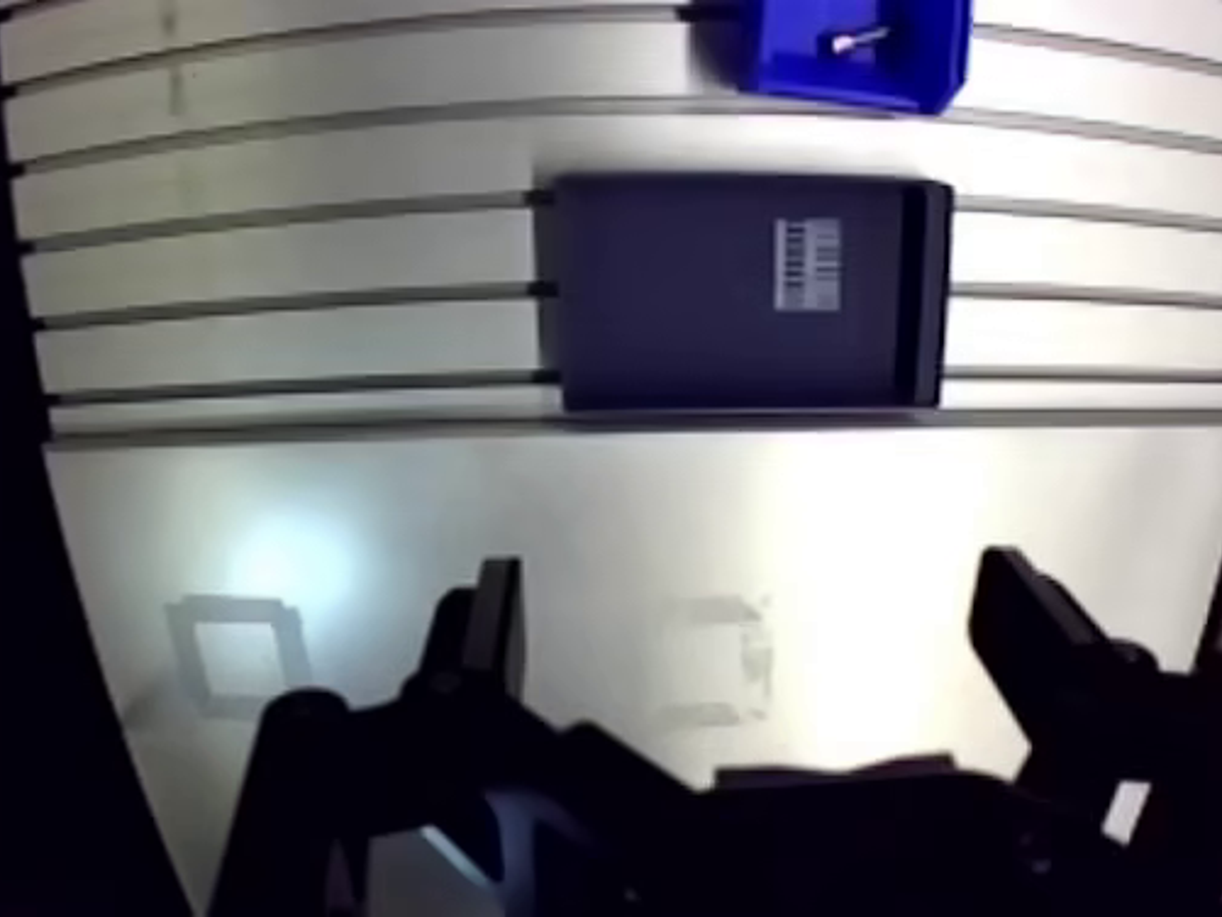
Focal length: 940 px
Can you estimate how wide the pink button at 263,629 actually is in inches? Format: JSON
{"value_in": null}
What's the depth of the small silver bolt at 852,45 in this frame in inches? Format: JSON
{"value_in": 17.4}
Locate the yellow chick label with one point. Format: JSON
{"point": null}
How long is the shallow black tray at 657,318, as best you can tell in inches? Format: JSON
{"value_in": 8.9}
